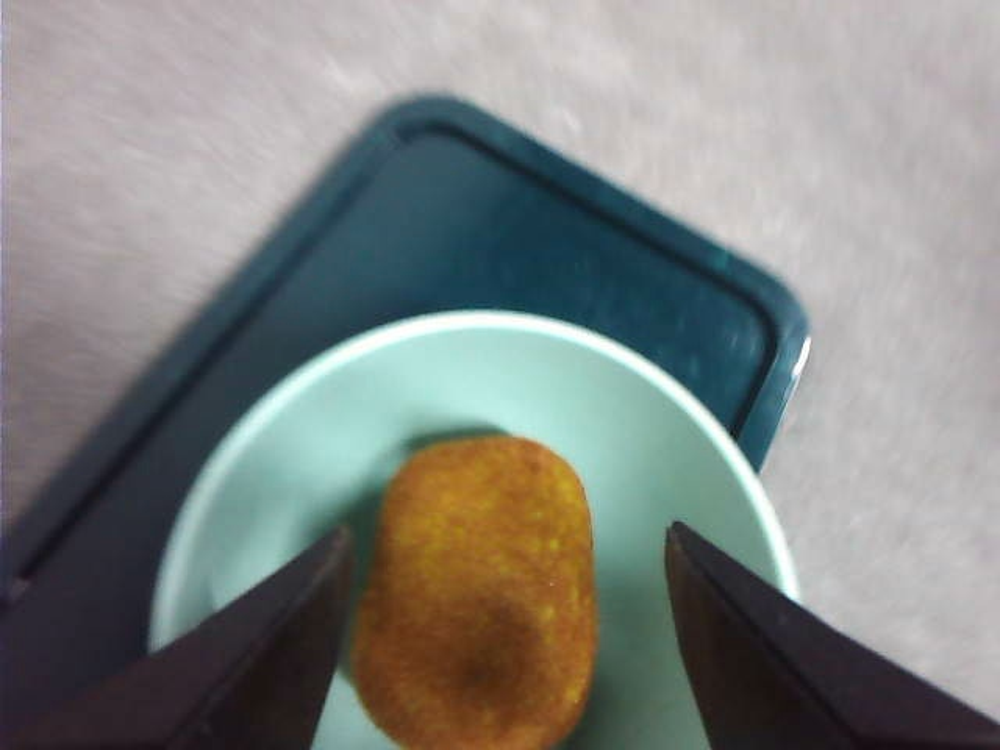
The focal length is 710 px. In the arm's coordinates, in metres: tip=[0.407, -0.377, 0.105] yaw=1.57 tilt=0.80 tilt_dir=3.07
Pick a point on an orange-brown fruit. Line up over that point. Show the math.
Orange-brown fruit: pixel (478, 588)
Where the gripper would land: (507, 573)
Gap right in the picture ≈ -0.006 m
Gap up in the picture ≈ -0.002 m
Picture right, in the arm's axes = (cos(yaw), sin(yaw)) = (cos(1.57), sin(1.57)) = (0.001, 1.000)
Picture up, in the arm's axes = (-sin(yaw), cos(yaw)) = (-1.000, 0.001)
Move = gap right × picture right + gap up × picture up = -0.006 × (0.001, 1.000) + (-0.002) × (-1.000, 0.001) = (0.002, -0.006) m
Goal = tip + move = (0.407, -0.377) + (0.002, -0.006) = (0.409, -0.383) m
Length of the move = √(0.002² + (-0.006)²) = 0.006 m
Lined up before the move (within 0.02 m)? 0.006 < 0.02, so yes
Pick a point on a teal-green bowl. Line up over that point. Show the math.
Teal-green bowl: pixel (311, 455)
Where the gripper would land: (507, 573)
Gap right in the picture ≈ -0.046 m
Gap up in the picture ≈ 0.029 m
Picture right, in the arm's axes = (cos(yaw), sin(yaw)) = (cos(1.57), sin(1.57)) = (0.001, 1.000)
Picture up, in the arm's axes = (-sin(yaw), cos(yaw)) = (-1.000, 0.001)
Move = gap right × picture right + gap up × picture up = -0.046 × (0.001, 1.000) + 0.029 × (-1.000, 0.001) = (-0.029, -0.046) m
Goal = tip + move = (0.407, -0.377) + (-0.029, -0.046) = (0.378, -0.423) m
Length of the move = √((-0.029)² + (-0.046)²) = 0.054 m
Lined up before the move (within 0.02 m)? 0.054 ≥ 0.02, so no
